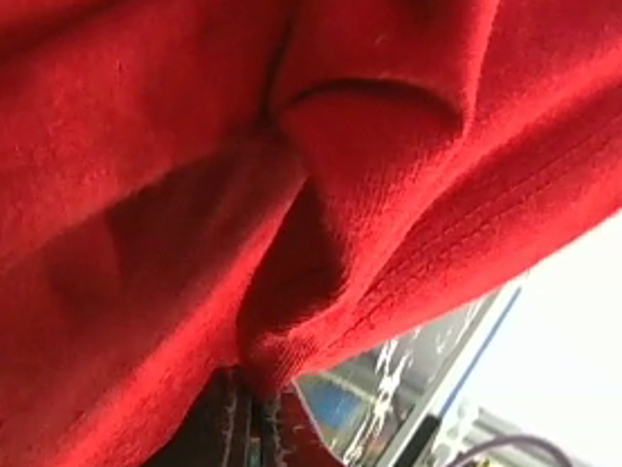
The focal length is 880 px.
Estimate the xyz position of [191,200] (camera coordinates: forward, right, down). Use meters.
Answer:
(0.122, -0.017, -0.004)

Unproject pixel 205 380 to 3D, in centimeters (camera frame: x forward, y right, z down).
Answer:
(13.5, -1.7, 2.3)

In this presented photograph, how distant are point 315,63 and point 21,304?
52 millimetres

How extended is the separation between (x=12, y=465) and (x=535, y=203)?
0.11 metres

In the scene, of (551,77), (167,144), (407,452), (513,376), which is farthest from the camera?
(513,376)

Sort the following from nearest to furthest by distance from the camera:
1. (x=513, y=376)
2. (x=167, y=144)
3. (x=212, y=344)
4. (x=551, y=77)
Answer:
(x=167, y=144) < (x=212, y=344) < (x=551, y=77) < (x=513, y=376)

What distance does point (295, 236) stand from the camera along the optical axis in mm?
132

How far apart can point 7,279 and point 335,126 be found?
0.166 ft

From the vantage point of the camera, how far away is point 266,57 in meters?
0.13

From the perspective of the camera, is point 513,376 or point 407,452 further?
point 513,376

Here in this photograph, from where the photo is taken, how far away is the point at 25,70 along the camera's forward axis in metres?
0.09

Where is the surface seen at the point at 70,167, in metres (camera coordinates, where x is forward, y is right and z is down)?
(0.093, -0.026, -0.007)

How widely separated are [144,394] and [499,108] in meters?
0.07

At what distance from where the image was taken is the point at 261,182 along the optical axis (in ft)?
0.42

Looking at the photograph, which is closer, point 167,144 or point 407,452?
point 167,144

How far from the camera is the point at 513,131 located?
0.16 m

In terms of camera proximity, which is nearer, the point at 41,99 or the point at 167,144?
the point at 41,99

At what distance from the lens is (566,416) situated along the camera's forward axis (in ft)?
2.67

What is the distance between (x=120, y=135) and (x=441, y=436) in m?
0.55

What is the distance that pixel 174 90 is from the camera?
0.11m

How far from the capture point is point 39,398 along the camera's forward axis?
0.11 metres

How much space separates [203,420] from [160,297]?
0.067 feet

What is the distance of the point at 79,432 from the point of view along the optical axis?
0.12 m
